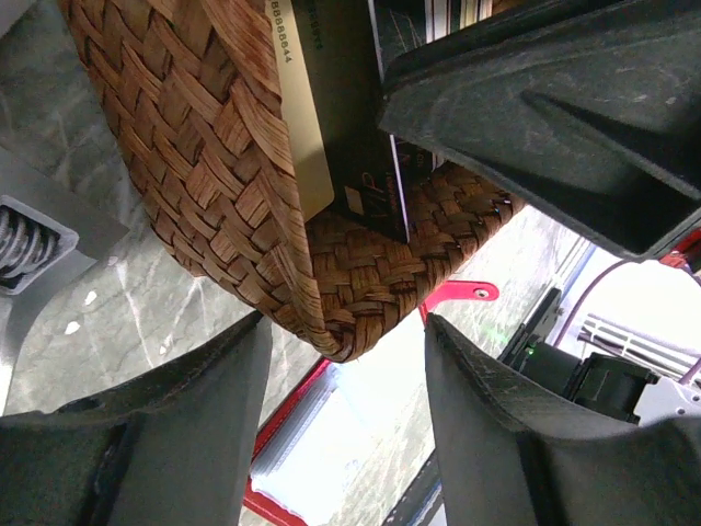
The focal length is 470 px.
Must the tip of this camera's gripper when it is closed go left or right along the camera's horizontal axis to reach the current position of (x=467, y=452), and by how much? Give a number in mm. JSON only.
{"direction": "right", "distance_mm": 22}

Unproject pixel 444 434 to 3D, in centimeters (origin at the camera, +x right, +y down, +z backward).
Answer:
(2.1, 3.9, -10.6)

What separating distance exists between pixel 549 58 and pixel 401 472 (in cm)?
38.6

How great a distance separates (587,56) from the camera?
4.05 inches

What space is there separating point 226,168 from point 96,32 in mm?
47

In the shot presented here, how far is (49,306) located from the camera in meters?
0.143

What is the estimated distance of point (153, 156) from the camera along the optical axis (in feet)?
0.399

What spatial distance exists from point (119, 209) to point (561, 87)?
130 mm

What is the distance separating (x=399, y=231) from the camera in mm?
167

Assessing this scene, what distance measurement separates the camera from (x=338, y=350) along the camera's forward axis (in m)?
0.127

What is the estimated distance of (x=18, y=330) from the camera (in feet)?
0.429

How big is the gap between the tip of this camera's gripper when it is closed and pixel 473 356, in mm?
54

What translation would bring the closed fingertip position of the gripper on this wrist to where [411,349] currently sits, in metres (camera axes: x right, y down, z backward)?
(0.044, 0.042, -0.180)

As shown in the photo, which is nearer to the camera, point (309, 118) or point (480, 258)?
point (309, 118)

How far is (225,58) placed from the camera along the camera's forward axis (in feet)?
0.279

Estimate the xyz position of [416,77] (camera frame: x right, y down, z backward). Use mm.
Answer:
(16, -45, -114)

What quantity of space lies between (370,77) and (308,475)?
0.213 metres

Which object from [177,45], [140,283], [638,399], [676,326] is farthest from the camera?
[676,326]

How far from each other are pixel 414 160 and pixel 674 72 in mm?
107

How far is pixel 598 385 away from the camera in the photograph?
0.472m

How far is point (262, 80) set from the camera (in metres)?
0.082

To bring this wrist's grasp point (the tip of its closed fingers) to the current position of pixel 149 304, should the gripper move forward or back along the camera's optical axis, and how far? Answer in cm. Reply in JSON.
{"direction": "forward", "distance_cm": 1.9}

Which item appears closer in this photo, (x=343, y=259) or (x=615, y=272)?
(x=343, y=259)

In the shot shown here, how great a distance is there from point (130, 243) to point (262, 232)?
0.069 meters

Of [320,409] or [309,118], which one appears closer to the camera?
[309,118]

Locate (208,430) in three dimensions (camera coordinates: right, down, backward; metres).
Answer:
(-0.027, 0.032, -0.090)

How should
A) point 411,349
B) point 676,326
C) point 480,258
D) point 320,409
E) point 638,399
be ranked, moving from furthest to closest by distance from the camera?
point 676,326
point 638,399
point 480,258
point 411,349
point 320,409
